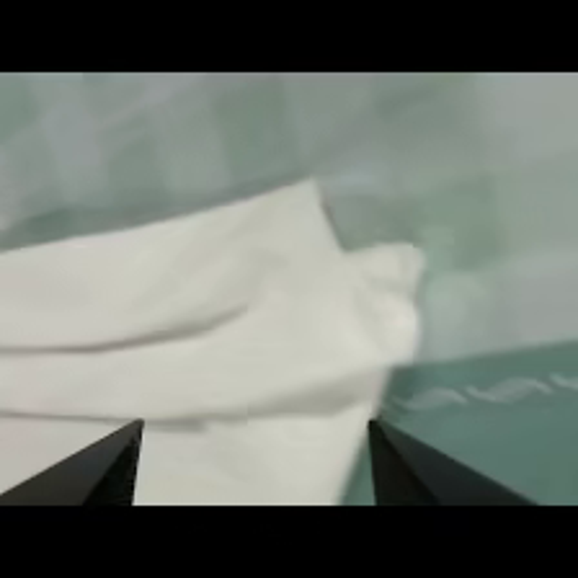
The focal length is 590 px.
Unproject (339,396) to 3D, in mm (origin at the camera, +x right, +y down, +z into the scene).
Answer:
(47, 40, 316)

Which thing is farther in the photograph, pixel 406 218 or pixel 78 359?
pixel 78 359

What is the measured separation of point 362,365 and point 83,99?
0.746 ft

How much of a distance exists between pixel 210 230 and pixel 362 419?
13.3 cm

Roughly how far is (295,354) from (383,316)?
0.179 feet

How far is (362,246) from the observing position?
29.0 centimetres

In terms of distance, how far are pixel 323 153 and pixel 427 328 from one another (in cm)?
9.8

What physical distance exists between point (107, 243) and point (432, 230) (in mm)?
205

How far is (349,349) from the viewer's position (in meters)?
0.305

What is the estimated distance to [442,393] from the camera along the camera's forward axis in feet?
0.943

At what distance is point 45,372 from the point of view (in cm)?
44.0

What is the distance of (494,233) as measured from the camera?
25.7cm

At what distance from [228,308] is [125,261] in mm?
80

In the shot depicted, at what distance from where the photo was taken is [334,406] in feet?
1.050

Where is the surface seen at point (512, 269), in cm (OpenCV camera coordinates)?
(11.3, -2.2, 25.7)

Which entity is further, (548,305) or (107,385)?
(107,385)

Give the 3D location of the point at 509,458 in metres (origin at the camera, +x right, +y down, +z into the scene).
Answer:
(0.122, 0.064, 0.279)

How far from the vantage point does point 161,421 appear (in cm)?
39.1

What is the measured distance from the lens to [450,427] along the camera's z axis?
0.951ft

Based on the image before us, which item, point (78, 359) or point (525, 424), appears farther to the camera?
point (78, 359)

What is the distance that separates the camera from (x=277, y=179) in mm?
304
